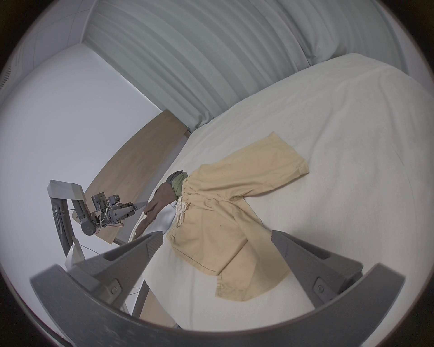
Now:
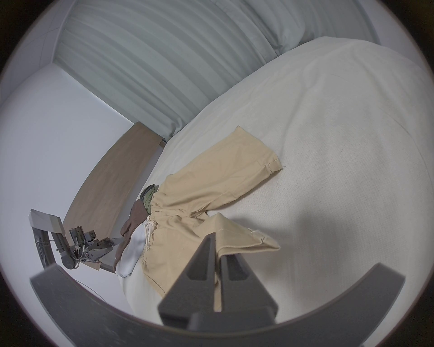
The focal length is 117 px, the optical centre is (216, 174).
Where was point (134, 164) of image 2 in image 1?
[159, 149]
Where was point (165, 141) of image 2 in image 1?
[189, 131]
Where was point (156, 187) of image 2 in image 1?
[185, 173]
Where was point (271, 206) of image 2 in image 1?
[298, 197]
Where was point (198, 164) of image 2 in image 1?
[237, 159]
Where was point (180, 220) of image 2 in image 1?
[218, 203]
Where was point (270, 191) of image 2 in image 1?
[298, 186]
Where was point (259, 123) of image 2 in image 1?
[292, 133]
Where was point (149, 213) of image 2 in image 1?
[178, 195]
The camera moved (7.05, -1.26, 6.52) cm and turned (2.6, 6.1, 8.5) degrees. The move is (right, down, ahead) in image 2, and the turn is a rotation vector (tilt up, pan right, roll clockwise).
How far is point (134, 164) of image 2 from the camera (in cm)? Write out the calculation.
In image 1: (159, 149)
Lens distortion: too large to triangulate
Depth ≈ 101.5 cm
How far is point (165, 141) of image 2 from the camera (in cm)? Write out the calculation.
In image 1: (189, 131)
Lens distortion: small
With the camera's turn undone = (189, 131) rotated by (-2.6, -6.1, -8.5) degrees = (170, 141)
Disparity in x = 170 - 165 = 5 px, too small to triangulate
Depth ≈ 138.2 cm
